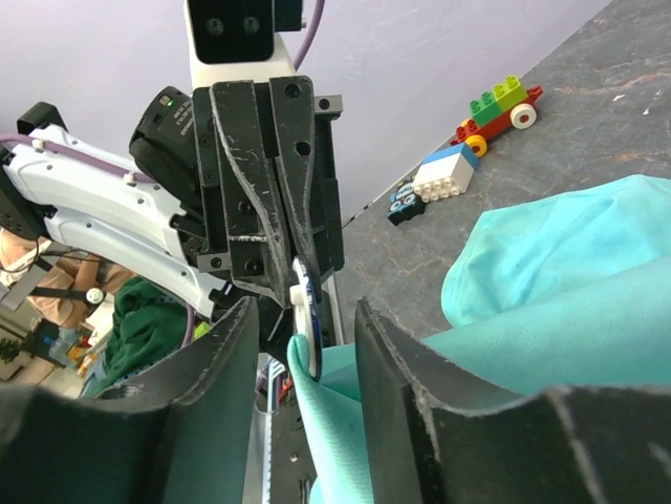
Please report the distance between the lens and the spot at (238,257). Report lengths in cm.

22.8 cm

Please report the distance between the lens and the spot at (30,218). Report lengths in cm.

42.3 cm

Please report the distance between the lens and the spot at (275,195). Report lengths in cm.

19.1 cm

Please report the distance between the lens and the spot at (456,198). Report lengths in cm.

56.2 cm

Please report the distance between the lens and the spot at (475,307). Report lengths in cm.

38.5 cm

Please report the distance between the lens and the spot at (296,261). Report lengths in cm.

16.9 cm

